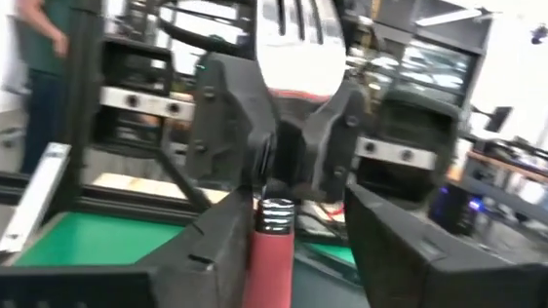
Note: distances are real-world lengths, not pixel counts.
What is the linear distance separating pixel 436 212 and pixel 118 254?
3.43m

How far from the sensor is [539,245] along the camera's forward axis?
8.973ft

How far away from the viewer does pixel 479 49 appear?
3.81m

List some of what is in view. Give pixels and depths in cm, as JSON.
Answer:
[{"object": "handle", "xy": [270, 267], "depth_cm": 9.9}]

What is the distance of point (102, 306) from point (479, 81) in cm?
465.6

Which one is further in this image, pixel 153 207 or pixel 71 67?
pixel 153 207

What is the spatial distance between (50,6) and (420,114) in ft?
5.85

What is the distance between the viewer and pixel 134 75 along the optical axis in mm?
169

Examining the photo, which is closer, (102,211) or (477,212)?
(102,211)

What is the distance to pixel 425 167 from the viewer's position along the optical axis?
16.6 centimetres

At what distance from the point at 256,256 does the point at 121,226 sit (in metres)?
0.44

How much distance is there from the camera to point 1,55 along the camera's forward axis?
3015 millimetres

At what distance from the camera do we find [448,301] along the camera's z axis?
55 mm

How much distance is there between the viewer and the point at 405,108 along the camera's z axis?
0.543 feet

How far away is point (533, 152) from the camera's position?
10.443 feet

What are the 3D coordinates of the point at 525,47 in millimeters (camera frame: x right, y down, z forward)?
(2799, -1189, 3471)

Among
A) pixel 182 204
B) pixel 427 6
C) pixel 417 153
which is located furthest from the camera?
pixel 427 6

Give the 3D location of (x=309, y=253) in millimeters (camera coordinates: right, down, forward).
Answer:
(56, 156, 502)
